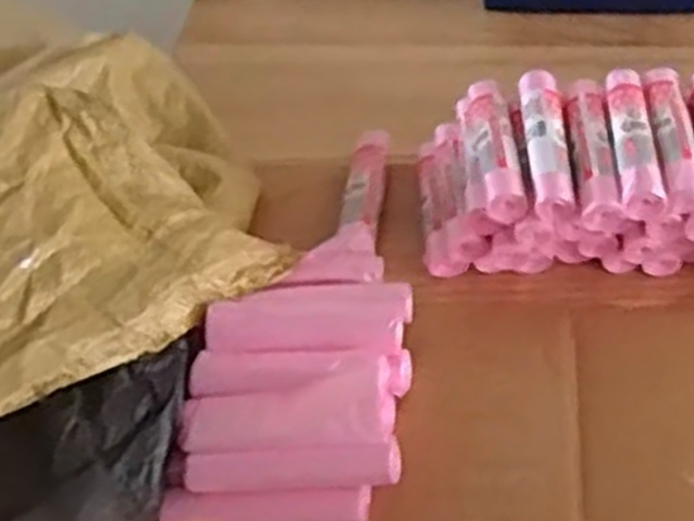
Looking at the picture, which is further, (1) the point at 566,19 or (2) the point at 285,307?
(1) the point at 566,19

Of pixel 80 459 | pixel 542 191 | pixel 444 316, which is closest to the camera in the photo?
pixel 80 459

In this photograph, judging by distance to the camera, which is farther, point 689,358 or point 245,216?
point 245,216

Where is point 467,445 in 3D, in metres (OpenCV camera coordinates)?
(0.079, 0.119, 0.624)

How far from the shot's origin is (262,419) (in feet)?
2.03

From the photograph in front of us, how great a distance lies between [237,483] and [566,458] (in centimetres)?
20.2

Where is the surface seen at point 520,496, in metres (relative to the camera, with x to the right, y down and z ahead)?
(0.108, 0.147, 0.596)

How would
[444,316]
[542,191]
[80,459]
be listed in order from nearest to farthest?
[80,459] < [542,191] < [444,316]

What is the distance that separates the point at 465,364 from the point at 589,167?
0.522ft

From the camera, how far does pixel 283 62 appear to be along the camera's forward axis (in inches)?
36.46

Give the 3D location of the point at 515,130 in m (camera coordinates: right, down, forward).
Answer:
(0.119, -0.092, 0.669)

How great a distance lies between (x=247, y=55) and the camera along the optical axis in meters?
0.93

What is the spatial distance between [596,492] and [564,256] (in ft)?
0.56

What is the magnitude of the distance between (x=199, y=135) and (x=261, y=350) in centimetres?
23.0

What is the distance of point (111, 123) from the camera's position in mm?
684

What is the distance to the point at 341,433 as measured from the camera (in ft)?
1.92

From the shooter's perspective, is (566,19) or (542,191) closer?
(542,191)

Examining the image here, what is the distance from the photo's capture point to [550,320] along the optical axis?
26.41 inches

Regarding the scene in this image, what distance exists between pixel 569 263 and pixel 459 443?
0.17 metres

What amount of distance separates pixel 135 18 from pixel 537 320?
56.5 cm

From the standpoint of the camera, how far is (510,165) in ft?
2.10

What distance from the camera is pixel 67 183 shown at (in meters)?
0.67

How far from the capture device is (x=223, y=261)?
671 mm
